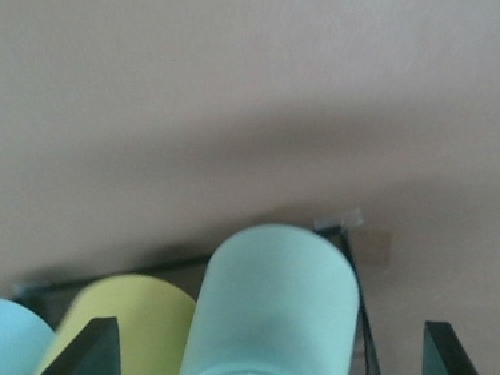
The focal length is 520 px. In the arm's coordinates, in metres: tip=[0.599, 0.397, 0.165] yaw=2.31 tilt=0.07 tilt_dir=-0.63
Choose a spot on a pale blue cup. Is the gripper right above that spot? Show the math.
Pale blue cup: at (267, 362)
Spot straight below the gripper: (294, 262)
Gap right in the picture ≈ -0.005 m
Gap up in the picture ≈ -0.020 m
Picture right, in the arm's axes = (cos(yaw), sin(yaw)) = (cos(2.31), sin(2.31)) = (-0.674, 0.739)
Picture up, in the arm's axes = (-sin(yaw), cos(yaw)) = (-0.739, -0.674)
Move = gap right × picture right + gap up × picture up = -0.005 × (-0.674, 0.739) + (-0.020) × (-0.739, -0.674) = (0.018, 0.010) m
New position = tip + move = (0.599, 0.397) + (0.018, 0.010) = (0.617, 0.407) m
Distance to move = √(0.018² + 0.010²) = 0.021 m
Lined up (within 0.02 m)? 0.021 ≥ 0.02, so no
